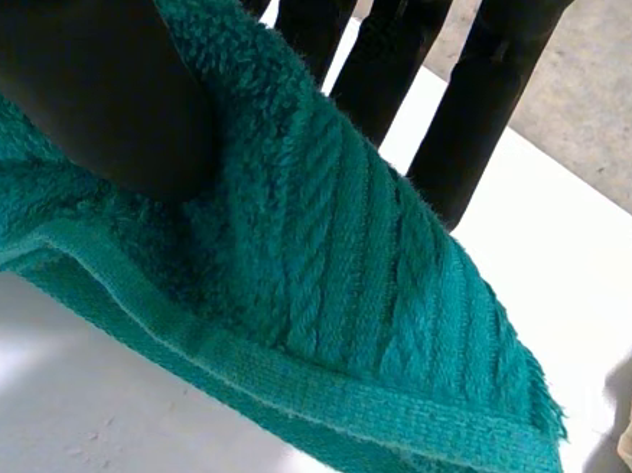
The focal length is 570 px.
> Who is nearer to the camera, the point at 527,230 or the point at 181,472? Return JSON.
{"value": "point at 181,472"}
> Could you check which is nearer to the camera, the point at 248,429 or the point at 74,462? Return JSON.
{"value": "point at 74,462"}
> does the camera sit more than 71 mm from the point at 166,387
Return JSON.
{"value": true}
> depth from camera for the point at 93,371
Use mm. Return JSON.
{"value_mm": 162}
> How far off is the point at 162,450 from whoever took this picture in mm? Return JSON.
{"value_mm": 156}
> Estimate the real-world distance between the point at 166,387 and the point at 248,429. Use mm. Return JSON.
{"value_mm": 29}
